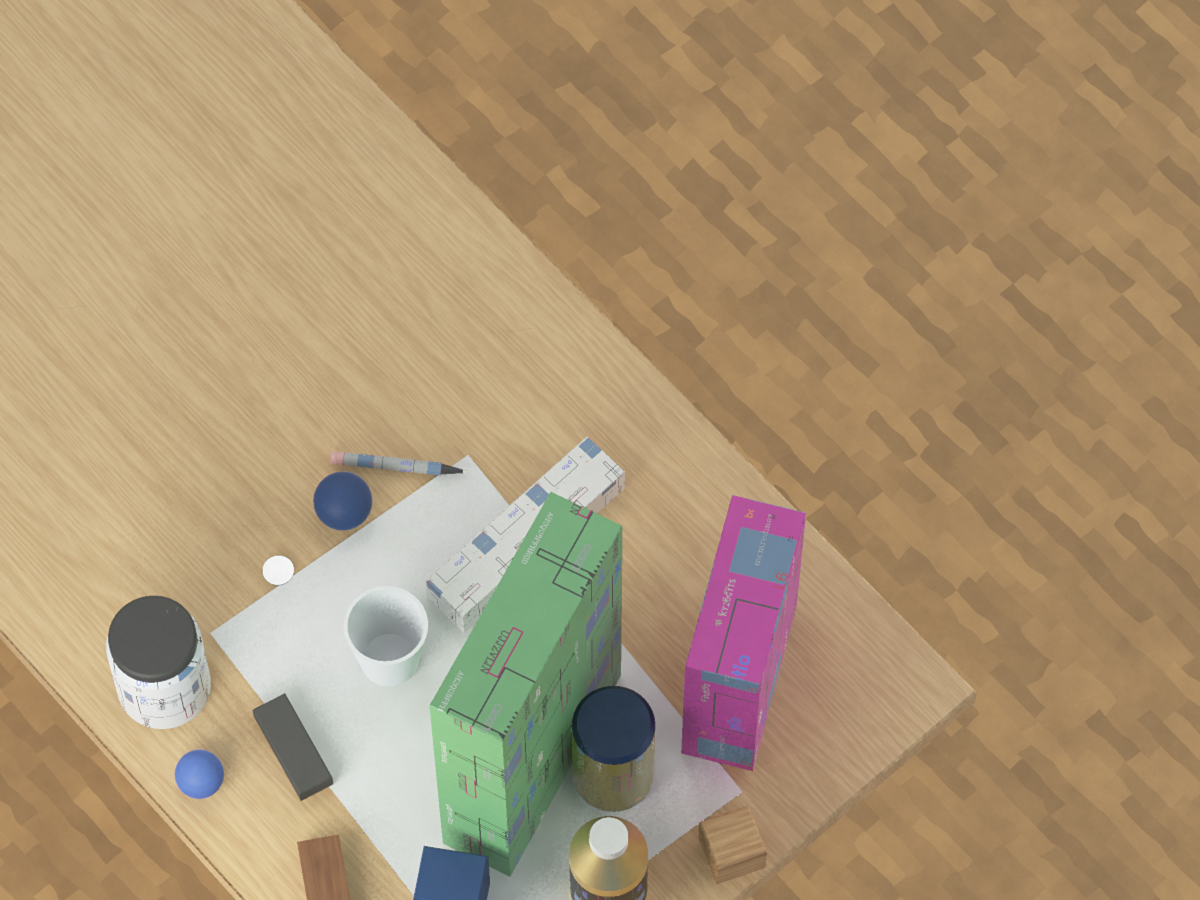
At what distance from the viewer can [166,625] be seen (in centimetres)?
373.2

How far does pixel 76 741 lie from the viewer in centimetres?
447.0

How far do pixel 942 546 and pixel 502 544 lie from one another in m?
0.816

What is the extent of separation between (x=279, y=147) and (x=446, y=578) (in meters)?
0.442

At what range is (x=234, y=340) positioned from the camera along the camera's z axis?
3.961 meters

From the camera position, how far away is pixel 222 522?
389.5cm

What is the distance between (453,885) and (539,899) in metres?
0.098

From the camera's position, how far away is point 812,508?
456.5 cm

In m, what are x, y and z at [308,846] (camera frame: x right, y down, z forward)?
(-0.234, 0.318, 3.761)

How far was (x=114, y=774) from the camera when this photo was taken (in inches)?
175.46

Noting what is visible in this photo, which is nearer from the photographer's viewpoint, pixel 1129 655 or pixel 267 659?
pixel 267 659

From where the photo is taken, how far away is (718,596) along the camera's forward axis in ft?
11.980

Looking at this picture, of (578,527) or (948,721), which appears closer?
(578,527)

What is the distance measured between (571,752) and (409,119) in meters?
0.608

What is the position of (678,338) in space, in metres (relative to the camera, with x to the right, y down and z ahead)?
(0.078, -0.110, 4.637)

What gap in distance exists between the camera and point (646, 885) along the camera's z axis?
3.723 metres

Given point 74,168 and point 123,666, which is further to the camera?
point 74,168
